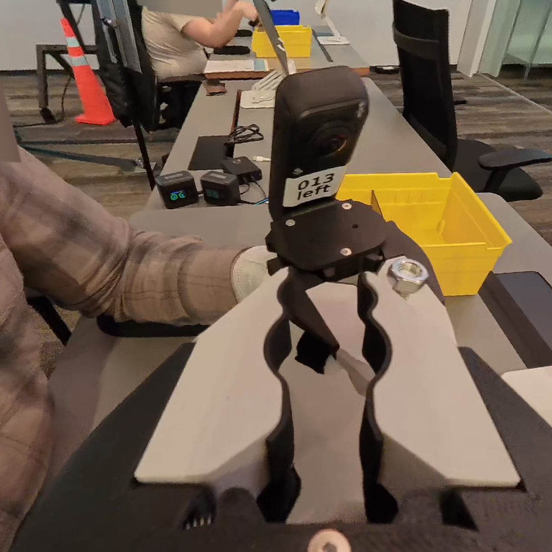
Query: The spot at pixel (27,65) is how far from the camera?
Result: Around 480.0 centimeters.
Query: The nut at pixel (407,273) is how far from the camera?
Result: Around 16.1 centimeters.
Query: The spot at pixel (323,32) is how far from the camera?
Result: Around 244.4 centimeters.
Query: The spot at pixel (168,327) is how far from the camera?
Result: Around 48.3 centimeters.
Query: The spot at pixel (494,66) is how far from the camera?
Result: Around 440.0 centimeters.
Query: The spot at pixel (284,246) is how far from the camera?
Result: Around 21.8 centimeters.
